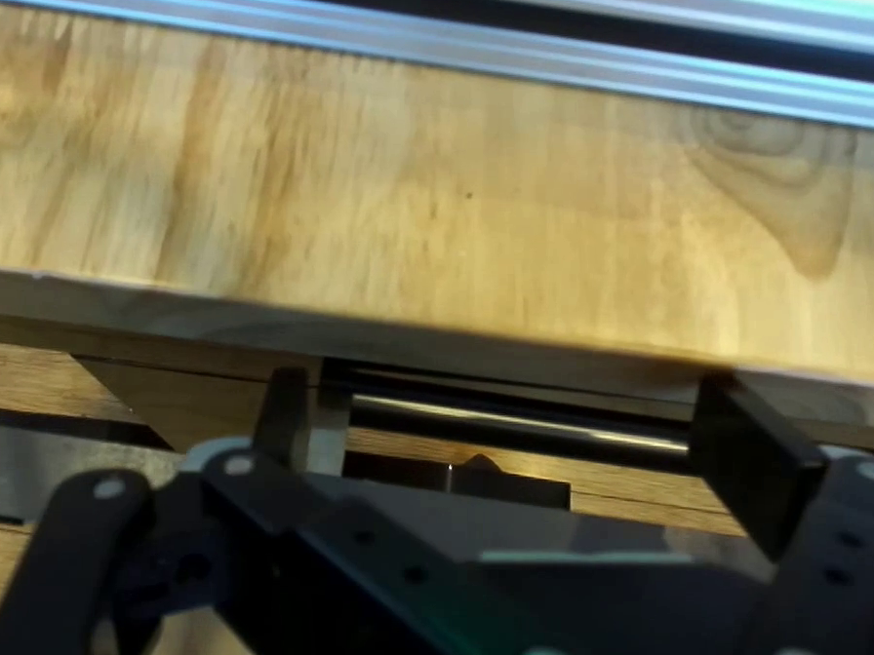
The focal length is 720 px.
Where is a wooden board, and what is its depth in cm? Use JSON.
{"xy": [52, 168], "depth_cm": 15.6}
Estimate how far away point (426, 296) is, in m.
0.150
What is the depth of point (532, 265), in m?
0.154
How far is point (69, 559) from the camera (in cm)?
9.2
